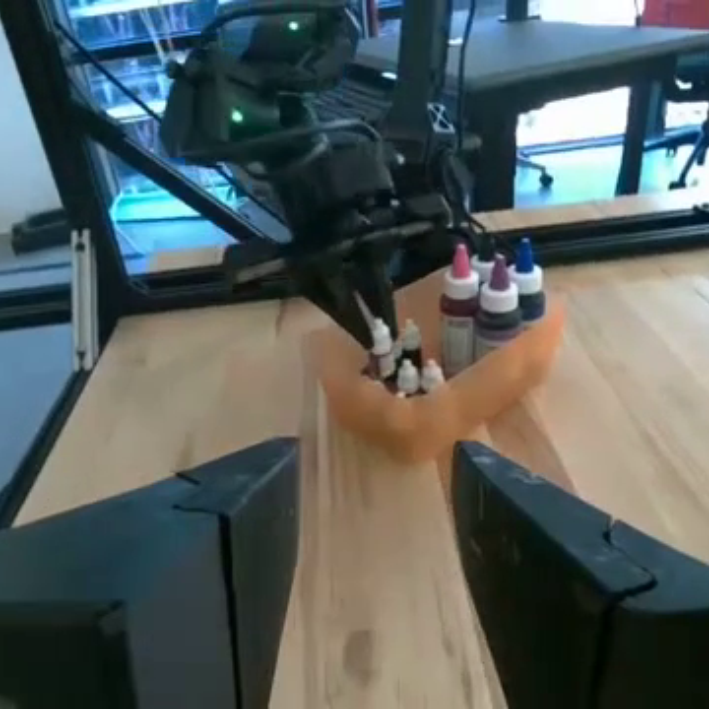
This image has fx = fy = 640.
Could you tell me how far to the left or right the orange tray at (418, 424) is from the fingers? Right 5.5 centimeters.
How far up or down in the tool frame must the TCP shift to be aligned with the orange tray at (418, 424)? Down 15.0 centimeters.
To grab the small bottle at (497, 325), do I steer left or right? Right.
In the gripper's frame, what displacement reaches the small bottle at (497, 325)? Right 11.8 centimeters / down 9.2 centimeters / forward 36.0 centimeters.
